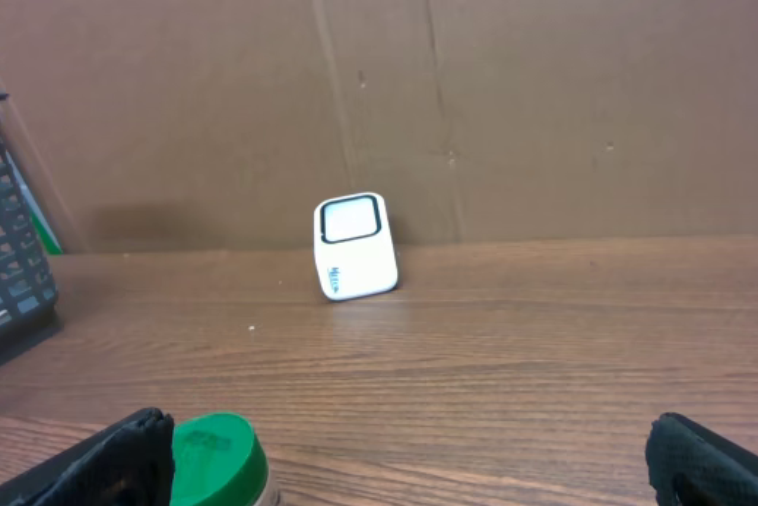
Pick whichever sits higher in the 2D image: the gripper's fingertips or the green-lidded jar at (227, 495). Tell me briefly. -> The gripper's fingertips are higher in the 2D image.
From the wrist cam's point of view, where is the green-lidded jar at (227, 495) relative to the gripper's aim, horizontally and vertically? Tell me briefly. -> Approximately 9.3 centimeters left and 12.3 centimeters down.
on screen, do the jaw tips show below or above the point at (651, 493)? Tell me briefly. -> The jaw tips appear above the point at (651, 493) in the photo.
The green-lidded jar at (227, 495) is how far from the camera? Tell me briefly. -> 22.4 centimeters from the camera.
